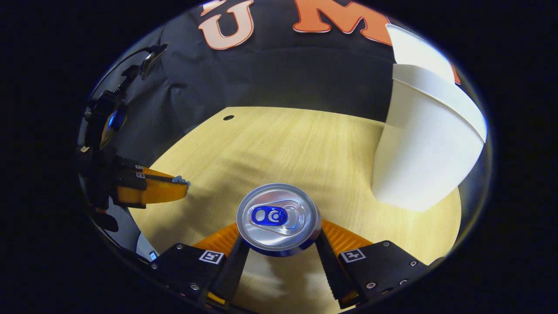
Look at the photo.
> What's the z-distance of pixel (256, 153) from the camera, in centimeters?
34.1 centimeters
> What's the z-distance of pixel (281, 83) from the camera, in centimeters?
45.9 centimeters
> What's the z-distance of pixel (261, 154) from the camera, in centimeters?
33.4 centimeters
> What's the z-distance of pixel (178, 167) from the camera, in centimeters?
33.8 centimeters
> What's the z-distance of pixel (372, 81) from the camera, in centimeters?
30.0 centimeters
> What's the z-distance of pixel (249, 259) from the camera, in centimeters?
15.9 centimeters
